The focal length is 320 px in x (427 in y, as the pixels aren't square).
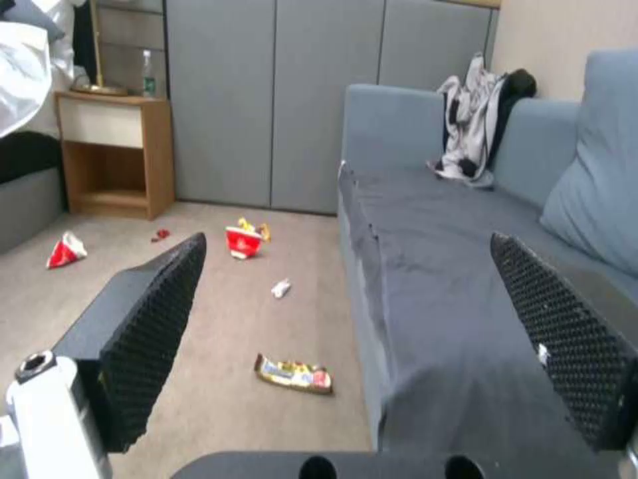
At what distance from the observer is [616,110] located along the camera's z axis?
2.735 feet

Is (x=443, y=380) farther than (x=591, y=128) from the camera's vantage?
No

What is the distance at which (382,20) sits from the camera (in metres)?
1.69

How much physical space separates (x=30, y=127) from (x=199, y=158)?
2.452 feet

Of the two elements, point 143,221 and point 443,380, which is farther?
point 143,221

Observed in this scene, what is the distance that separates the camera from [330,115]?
5.987 feet

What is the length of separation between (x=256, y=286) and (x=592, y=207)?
1010 millimetres

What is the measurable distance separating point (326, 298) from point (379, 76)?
1.06 m

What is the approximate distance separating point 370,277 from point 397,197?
0.40 metres

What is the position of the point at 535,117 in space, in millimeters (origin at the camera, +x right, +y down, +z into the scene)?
(795, -334, 1183)

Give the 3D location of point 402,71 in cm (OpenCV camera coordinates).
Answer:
(44.6, -67.7, 174.7)

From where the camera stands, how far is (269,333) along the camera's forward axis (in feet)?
3.11

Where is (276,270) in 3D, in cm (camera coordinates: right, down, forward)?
(-17.3, 9.6, 129.9)

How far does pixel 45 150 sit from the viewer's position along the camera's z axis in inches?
57.31

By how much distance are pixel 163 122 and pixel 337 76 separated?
3.141 ft

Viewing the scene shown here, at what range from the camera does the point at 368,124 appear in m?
1.68

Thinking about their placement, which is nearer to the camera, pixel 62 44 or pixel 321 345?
pixel 321 345

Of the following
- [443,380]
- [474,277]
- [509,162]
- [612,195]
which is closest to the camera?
[443,380]

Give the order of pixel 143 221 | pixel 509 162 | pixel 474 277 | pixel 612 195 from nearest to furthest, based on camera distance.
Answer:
pixel 474 277 → pixel 612 195 → pixel 509 162 → pixel 143 221

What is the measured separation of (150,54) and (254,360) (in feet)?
4.79

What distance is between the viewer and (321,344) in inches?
36.57

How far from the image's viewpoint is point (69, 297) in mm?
1049

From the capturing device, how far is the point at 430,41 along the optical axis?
5.595 feet
